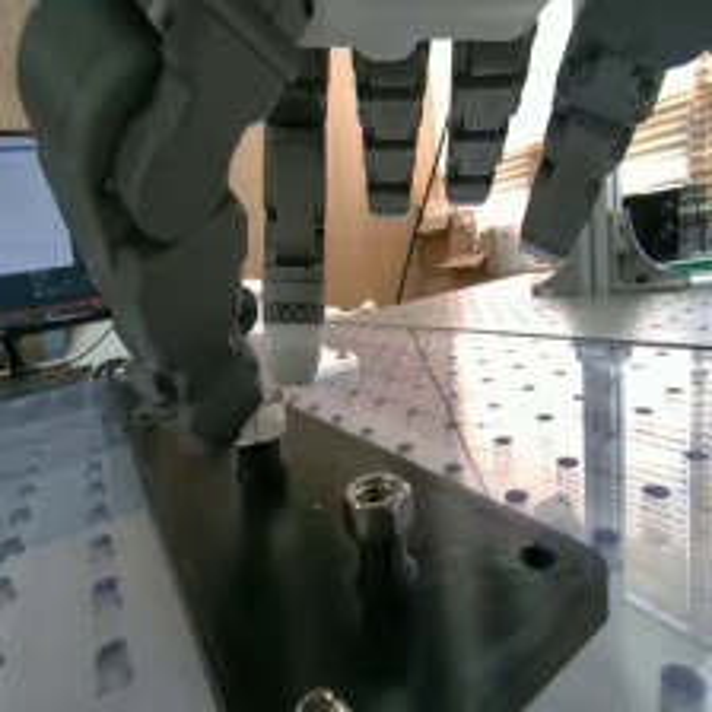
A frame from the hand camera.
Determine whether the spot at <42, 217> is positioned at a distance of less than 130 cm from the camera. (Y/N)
Y
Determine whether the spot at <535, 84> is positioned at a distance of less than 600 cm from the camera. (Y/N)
Y
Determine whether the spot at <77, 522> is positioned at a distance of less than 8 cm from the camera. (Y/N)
N
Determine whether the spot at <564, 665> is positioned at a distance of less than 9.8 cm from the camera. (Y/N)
Y
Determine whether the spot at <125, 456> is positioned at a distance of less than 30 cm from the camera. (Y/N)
Y
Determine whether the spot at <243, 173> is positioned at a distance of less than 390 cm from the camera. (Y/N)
Y
